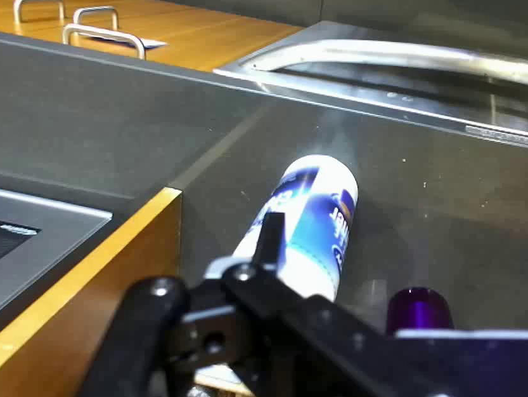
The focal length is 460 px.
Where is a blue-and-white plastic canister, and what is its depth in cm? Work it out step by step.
Position in the image: (314, 196)
Opposite edges: (269, 198), (347, 244)
Size in pixels = sqrt((347 - 269)^2 + (244 - 198)^2) = 91 px
Physical size: about 7.3 cm
Distance from the camera = focal length * physical size / size in pixels = 460 * 7.3 / 91 = 36.9 cm
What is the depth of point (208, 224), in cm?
50.4
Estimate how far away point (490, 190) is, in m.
0.435
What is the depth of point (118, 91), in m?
0.465
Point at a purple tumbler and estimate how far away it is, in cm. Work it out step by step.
Position in the image: (418, 305)
Opposite edges: (387, 312), (448, 306)
Size in pixels = sqrt((448 - 387)^2 + (312 - 306)^2) = 61 px
Physical size: about 6.3 cm
Distance from the camera = focal length * physical size / size in pixels = 460 * 6.3 / 61 = 47.5 cm
